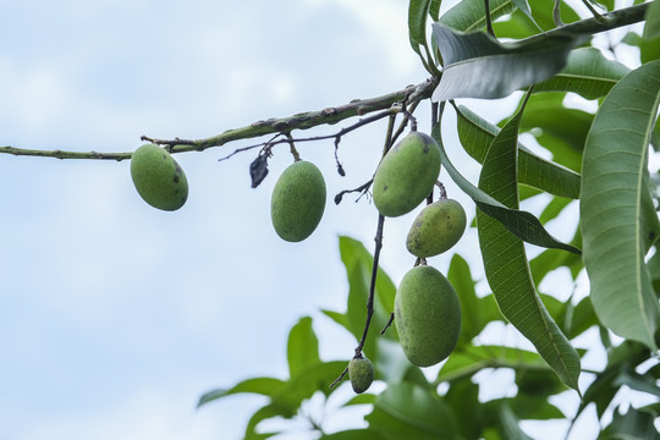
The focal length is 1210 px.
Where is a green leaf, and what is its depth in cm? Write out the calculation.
Position in the image: (516, 263)
Edges: (494, 141), (572, 388)
Span in pixels = √((572 − 494)² + (388 − 141)²) = 259 px
Actual span ≈ 19.7 cm
Distance = focal length × actual span ÷ span in pixels = 1210 × 19.7 ÷ 259 = 92.0 cm
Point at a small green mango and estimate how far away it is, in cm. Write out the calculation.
Position in the image: (427, 315)
Edges: (423, 265), (429, 366)
Span in pixels = √((429 − 423)² + (366 − 265)²) = 101 px
Actual span ≈ 7.2 cm
Distance = focal length × actual span ÷ span in pixels = 1210 × 7.2 ÷ 101 = 86.3 cm
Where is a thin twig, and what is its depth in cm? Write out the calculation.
Position in the image: (372, 284)
Edges: (361, 353), (381, 214)
Span in pixels = √((381 − 361)² + (353 − 214)²) = 140 px
Actual span ≈ 10.1 cm
Distance = focal length × actual span ÷ span in pixels = 1210 × 10.1 ÷ 140 = 87.3 cm
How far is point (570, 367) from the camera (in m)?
0.91
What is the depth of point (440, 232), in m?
0.86
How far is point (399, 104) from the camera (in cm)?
85.4
